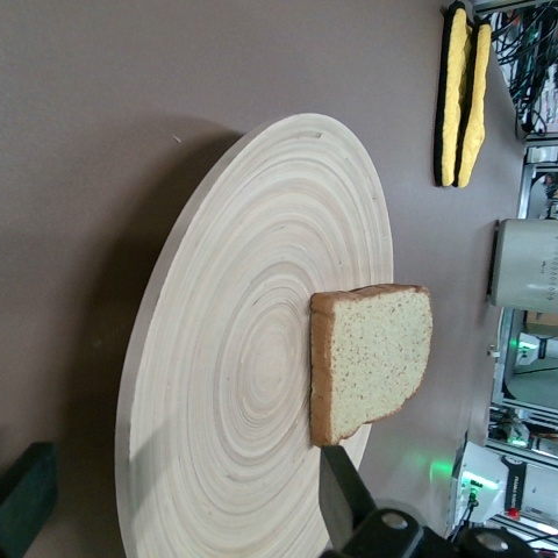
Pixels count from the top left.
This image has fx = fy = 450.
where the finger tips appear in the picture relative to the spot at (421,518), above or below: above
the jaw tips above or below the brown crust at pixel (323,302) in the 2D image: below
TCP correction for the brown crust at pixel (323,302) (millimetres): right: 85 and up: 36
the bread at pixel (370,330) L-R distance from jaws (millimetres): right: 126
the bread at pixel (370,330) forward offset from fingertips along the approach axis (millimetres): 180
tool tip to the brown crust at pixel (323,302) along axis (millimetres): 157
